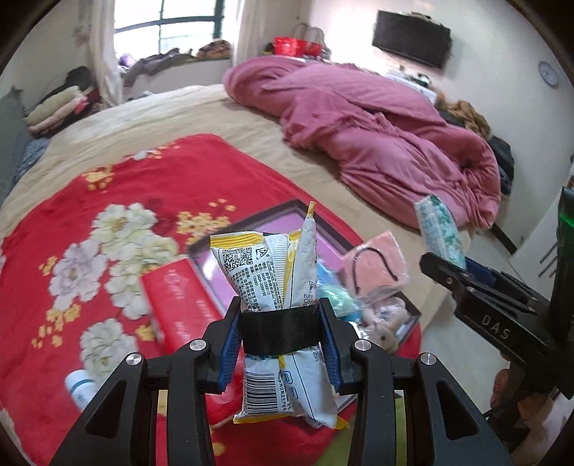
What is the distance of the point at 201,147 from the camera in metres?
0.560

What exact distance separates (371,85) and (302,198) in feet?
2.076

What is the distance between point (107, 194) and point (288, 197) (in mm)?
440

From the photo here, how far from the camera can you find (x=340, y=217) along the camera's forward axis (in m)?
0.445

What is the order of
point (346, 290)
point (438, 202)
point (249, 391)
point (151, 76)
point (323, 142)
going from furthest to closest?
point (151, 76) > point (323, 142) > point (346, 290) > point (438, 202) > point (249, 391)

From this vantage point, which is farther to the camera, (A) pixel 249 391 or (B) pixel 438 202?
(B) pixel 438 202

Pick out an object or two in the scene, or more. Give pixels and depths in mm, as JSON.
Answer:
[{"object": "white-and-yellow pouch", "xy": [276, 272], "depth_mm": 101}]

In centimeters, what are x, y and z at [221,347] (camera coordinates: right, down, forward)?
(-2.3, 3.9, 7.5)

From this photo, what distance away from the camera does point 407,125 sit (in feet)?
1.852

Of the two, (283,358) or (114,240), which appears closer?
(283,358)

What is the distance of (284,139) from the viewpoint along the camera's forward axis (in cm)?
68.8

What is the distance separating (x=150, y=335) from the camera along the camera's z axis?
24.2cm

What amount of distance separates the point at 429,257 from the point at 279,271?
0.425 feet

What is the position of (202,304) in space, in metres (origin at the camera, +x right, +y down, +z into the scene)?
(-0.082, 0.060, 0.209)

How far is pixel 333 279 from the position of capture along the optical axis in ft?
1.107

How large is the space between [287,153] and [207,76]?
260.8 centimetres

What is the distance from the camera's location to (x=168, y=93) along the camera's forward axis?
113.3 centimetres

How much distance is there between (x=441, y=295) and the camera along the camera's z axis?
38.9 centimetres
